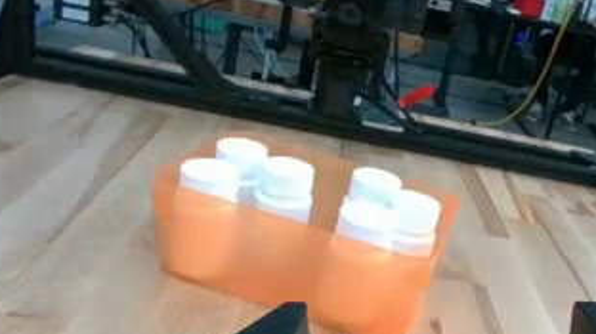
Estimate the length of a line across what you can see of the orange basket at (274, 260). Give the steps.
Physical size ~ 17.8 cm
Edges: (153, 182), (432, 274)
Apparent size = sqrt((432 - 153)**2 + (274 - 182)**2) = 294 px
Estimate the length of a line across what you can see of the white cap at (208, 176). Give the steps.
Physical size ~ 3.5 cm
Edges: (179, 169), (237, 184)
Apparent size = sqrt((237 - 179)**2 + (184 - 169)**2) = 60 px
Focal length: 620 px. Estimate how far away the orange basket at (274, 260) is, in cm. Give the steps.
Distance = focal length * physical size / apparent size = 620 * 17.8 / 294 = 37.5 cm
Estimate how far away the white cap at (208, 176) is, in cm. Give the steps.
Distance = focal length * physical size / apparent size = 620 * 3.5 / 60 = 36.2 cm
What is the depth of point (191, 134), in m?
0.639
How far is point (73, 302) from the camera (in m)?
0.357
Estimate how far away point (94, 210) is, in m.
0.457
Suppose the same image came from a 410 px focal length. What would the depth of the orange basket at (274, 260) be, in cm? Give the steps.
Distance = focal length * physical size / apparent size = 410 * 17.8 / 294 = 24.8 cm
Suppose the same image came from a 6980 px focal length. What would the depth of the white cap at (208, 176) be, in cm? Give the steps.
Distance = focal length * physical size / apparent size = 6980 * 3.5 / 60 = 407.2 cm
